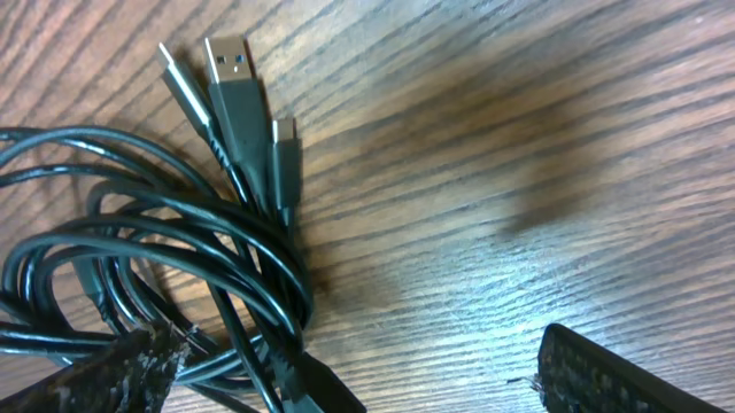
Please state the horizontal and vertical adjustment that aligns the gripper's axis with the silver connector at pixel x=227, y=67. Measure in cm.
4.3 cm left and 6.2 cm up.
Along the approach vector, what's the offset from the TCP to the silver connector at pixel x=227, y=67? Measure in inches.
2.0 in.
